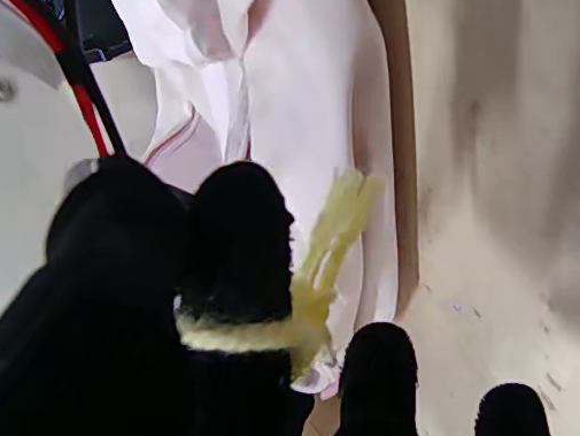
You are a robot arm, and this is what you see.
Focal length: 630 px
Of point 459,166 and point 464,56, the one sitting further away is point 459,166.
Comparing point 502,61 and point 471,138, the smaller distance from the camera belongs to point 502,61.
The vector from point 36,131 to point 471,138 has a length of 122 mm.
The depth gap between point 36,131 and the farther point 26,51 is 29 mm.
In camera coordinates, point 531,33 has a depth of 139 mm.
